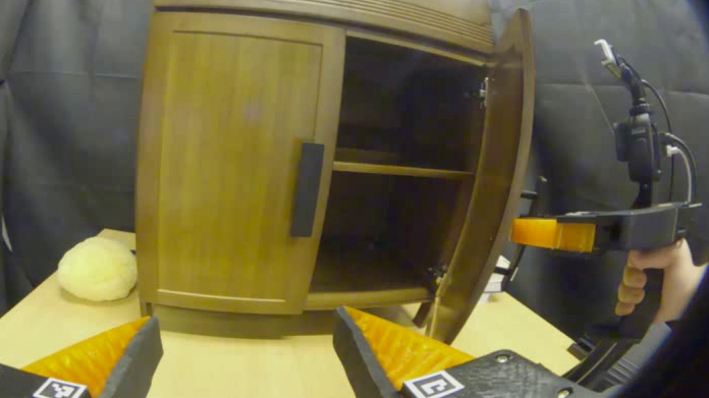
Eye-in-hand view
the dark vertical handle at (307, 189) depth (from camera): 46.9 cm
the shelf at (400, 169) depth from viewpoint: 56.4 cm
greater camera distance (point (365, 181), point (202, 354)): Point (365, 181)
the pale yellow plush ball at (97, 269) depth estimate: 49.9 cm
